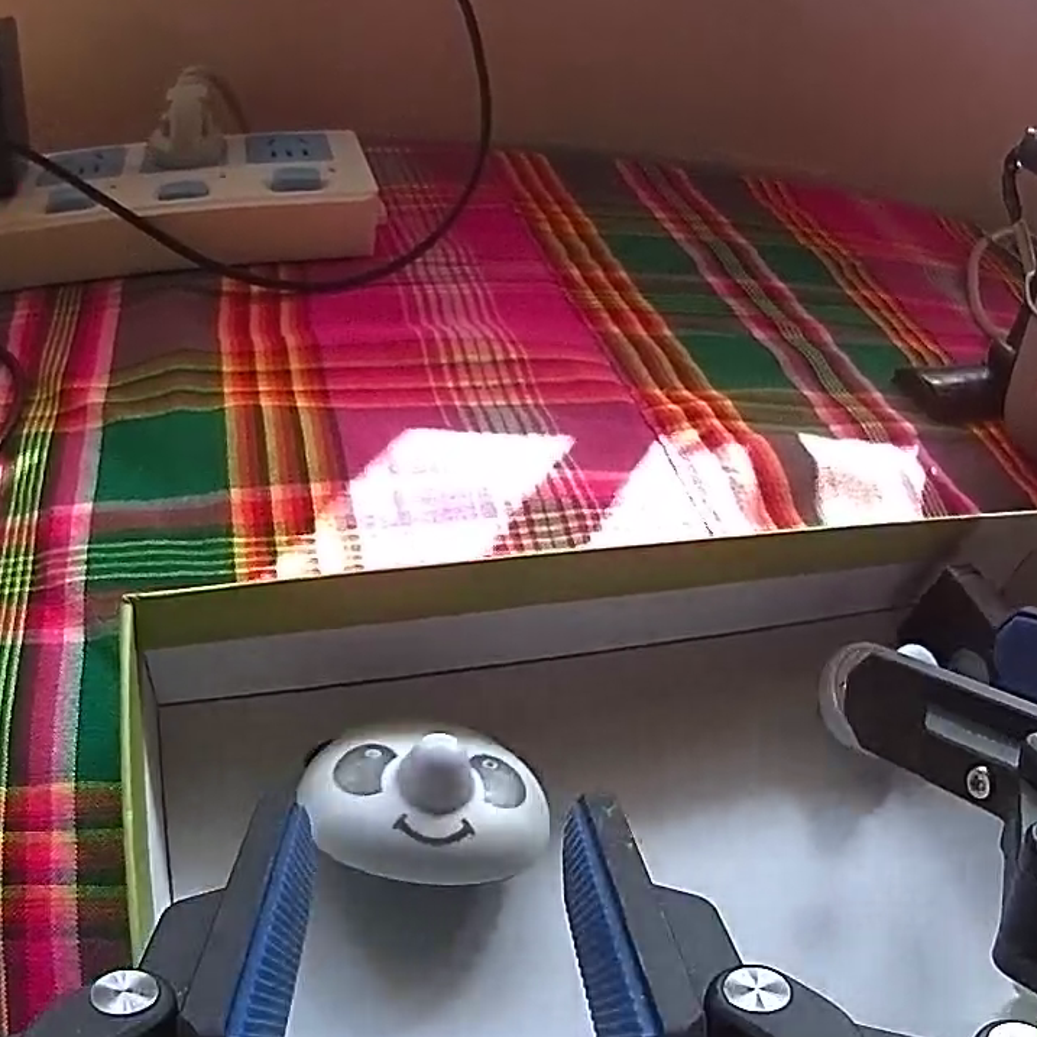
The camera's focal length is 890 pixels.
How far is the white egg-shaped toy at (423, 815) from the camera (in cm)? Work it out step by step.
Actual size: about 2.7 cm
Opposite edges: (423, 723), (423, 882)
Size in the image = 882 - 723 = 159 px
Distance = focal length * actual size / size in the image = 890 * 2.7 / 159 = 15.1 cm
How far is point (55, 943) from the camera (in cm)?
14.6
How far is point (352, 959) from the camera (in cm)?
15.0
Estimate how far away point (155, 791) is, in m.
0.156
